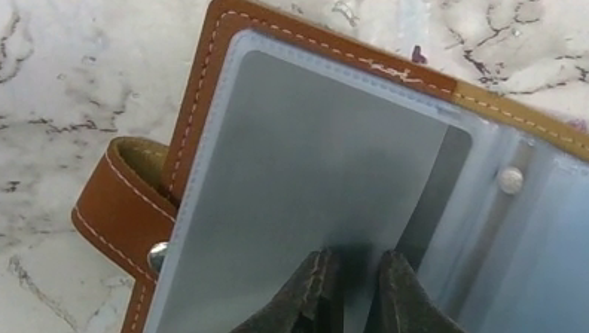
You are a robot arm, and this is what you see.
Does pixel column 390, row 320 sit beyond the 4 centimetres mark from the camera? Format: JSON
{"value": true}
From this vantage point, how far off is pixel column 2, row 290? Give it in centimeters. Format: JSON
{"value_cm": 18.5}
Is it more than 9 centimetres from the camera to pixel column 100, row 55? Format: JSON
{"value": true}
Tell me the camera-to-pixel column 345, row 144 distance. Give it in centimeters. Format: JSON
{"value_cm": 14.1}
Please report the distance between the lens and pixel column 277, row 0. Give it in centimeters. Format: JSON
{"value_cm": 15.0}
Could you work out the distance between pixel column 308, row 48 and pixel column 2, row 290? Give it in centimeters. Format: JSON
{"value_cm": 11.0}
